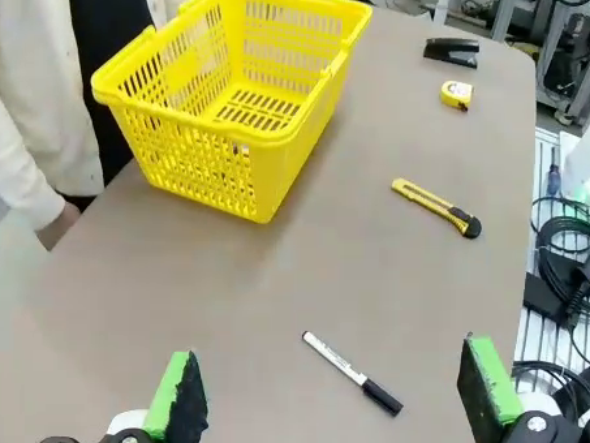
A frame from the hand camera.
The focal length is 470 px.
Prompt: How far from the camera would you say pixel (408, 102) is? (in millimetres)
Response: 813

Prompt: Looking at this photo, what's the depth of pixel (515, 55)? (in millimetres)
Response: 970

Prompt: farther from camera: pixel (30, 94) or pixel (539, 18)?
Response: pixel (539, 18)

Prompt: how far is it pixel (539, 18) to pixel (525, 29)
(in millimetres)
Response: 125

